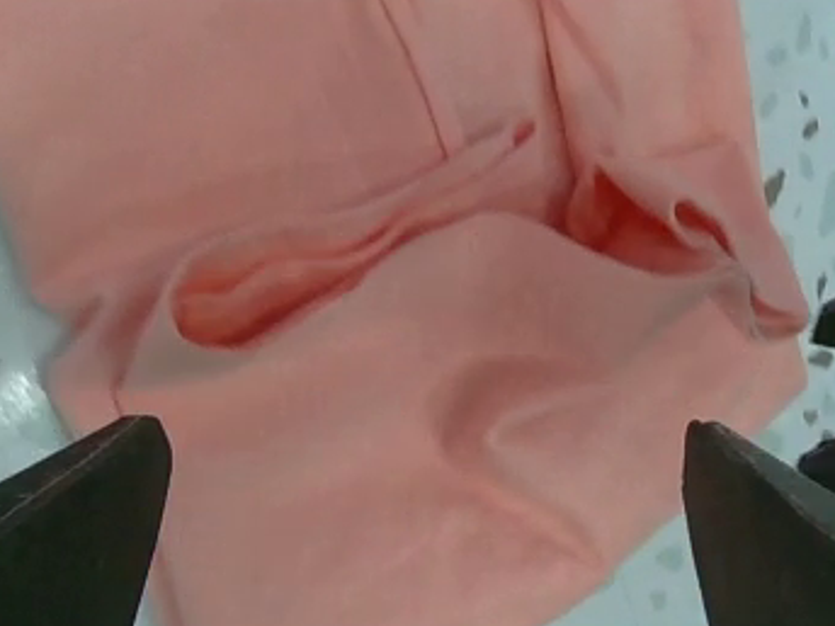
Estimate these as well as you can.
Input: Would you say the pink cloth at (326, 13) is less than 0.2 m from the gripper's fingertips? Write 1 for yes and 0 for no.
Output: 1
